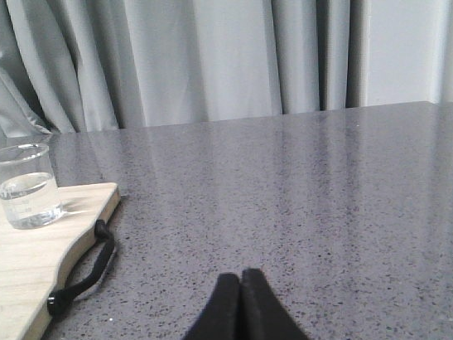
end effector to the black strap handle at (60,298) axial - 12.1 cm
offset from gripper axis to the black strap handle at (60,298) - Left 11.4 cm, then down 8.4 cm
